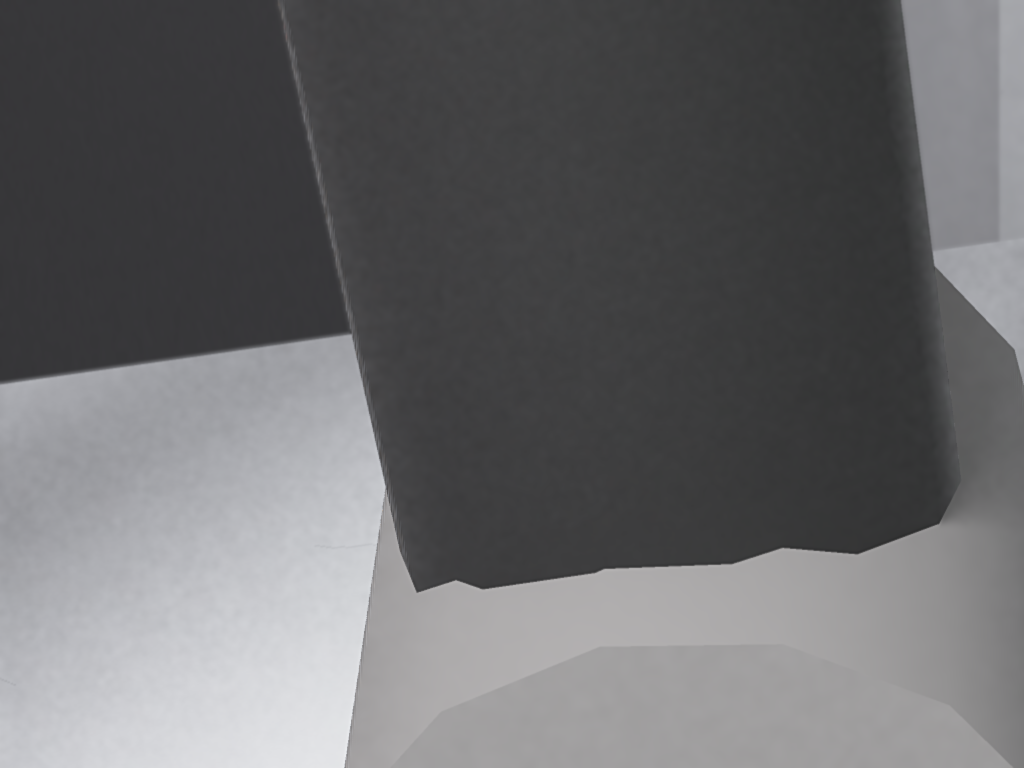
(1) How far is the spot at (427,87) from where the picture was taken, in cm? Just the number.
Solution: 45.9
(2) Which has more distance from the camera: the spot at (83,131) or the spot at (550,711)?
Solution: spot at (83,131)
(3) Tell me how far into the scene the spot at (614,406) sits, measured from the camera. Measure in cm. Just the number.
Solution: 47.7
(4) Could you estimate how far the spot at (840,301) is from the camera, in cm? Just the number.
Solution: 48.1
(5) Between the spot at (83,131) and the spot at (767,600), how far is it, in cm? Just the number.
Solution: 179.2
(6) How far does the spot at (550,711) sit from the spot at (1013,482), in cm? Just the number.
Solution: 9.5
